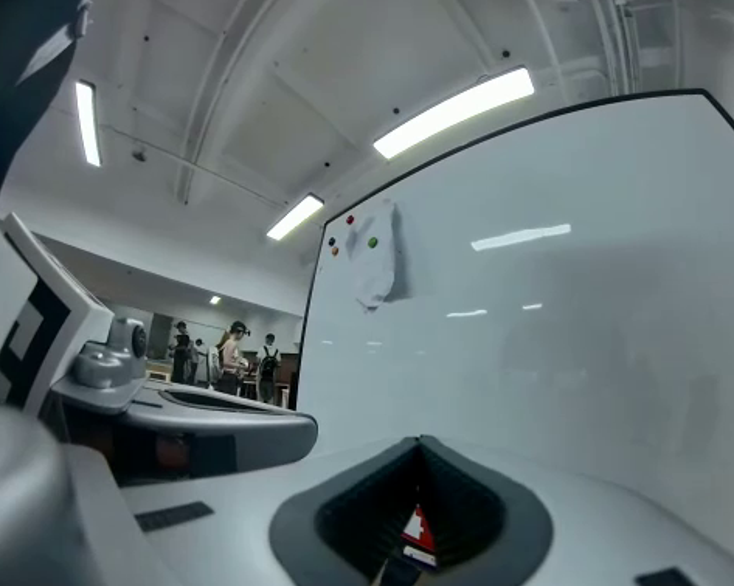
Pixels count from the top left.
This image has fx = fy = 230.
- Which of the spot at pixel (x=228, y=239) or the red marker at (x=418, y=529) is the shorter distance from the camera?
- the red marker at (x=418, y=529)
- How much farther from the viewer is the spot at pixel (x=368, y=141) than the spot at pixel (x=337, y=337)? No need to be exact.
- about 165 centimetres
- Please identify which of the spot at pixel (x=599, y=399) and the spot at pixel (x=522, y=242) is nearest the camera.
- the spot at pixel (x=599, y=399)
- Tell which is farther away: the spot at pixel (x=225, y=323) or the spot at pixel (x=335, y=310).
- the spot at pixel (x=225, y=323)
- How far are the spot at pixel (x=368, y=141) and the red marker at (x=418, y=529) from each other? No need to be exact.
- about 284 centimetres
